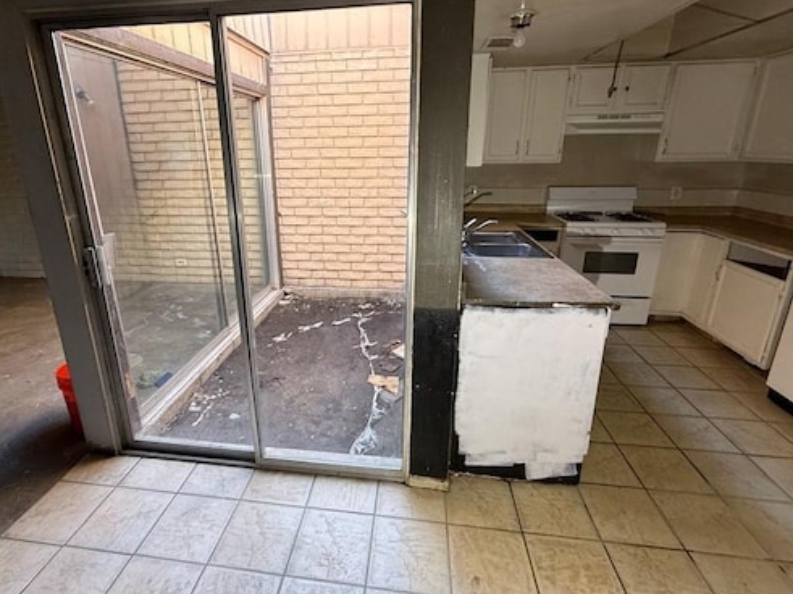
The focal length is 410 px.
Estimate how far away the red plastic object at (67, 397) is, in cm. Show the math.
Endpoints: (63, 362), (79, 433)
Actual span ≈ 37.8 cm
Span in the image = sqrt((79 - 63)^2 + (433 - 362)^2) = 73 px
Distance = focal length * actual span / span in the image = 410 * 37.8 / 73 = 212.3 cm
